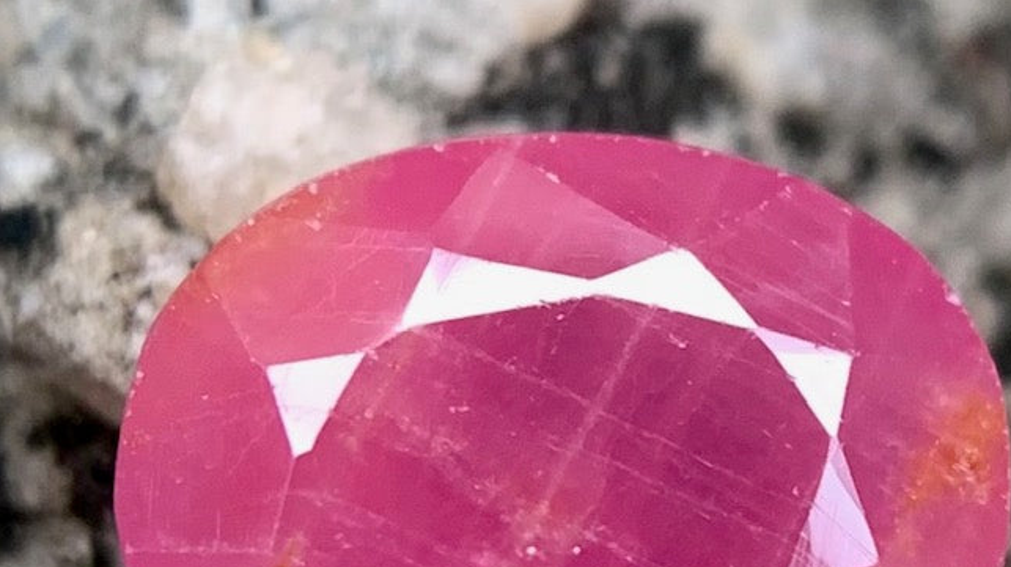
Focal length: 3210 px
The z-distance from the camera to the pink gemstone at [565, 482] is 4 cm.
From the lens, point [810, 547] is about 4 cm away.
